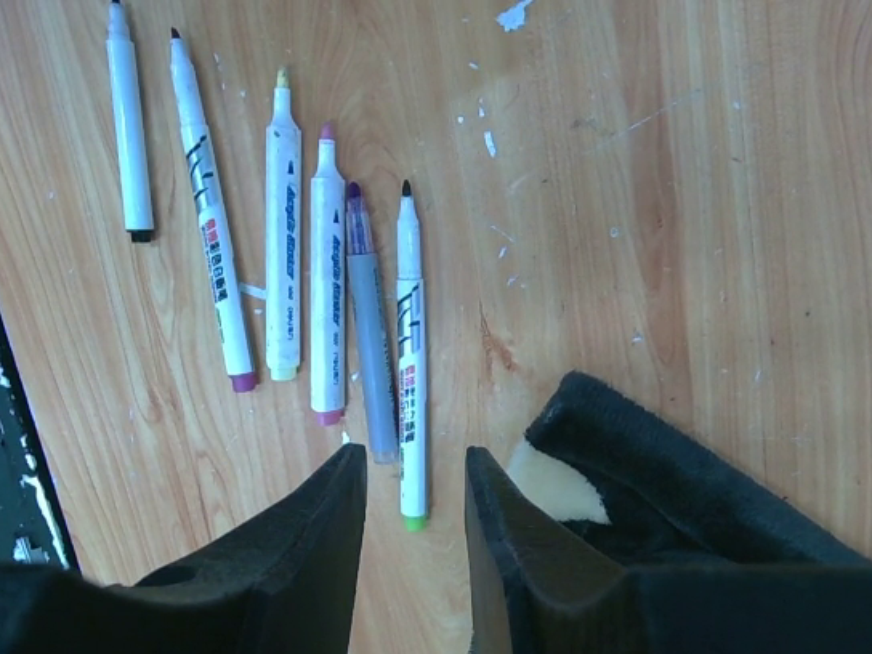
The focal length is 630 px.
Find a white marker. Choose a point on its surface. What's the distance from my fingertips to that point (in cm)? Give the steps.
Where the fingertips would meet: pixel (413, 463), depth ≈ 14.9 cm
White marker: pixel (282, 132), depth ≈ 21.8 cm
Forward = object depth - fingertip depth = 21.8 - 14.9 = 6.9 cm
Right of the fingertips ≈ -4.9 cm
Down from the fingertips ≈ -10.7 cm
Total distance = sqrt(forward^2 + right^2 + down^2) = sqrt(6.9^2 + (-4.9)^2 + (-10.7)^2) = 13.6 cm
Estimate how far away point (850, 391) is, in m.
0.23
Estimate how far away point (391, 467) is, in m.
0.25
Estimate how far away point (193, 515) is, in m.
0.27
